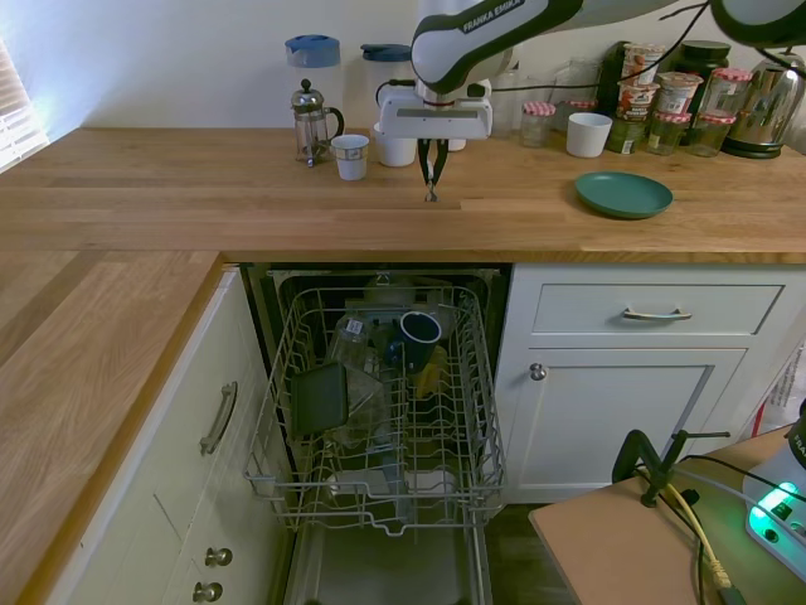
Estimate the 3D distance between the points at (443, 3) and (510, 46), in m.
0.184
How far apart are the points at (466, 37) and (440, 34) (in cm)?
4.0
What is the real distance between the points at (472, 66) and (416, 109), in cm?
21.7
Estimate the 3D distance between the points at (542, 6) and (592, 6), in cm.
5.4
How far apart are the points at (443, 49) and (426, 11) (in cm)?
14.0
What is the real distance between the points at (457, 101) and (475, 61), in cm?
20.4
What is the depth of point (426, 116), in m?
0.863
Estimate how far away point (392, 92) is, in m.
0.842
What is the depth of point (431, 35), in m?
0.655
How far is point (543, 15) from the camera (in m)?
0.561
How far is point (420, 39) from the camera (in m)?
0.669
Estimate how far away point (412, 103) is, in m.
0.847
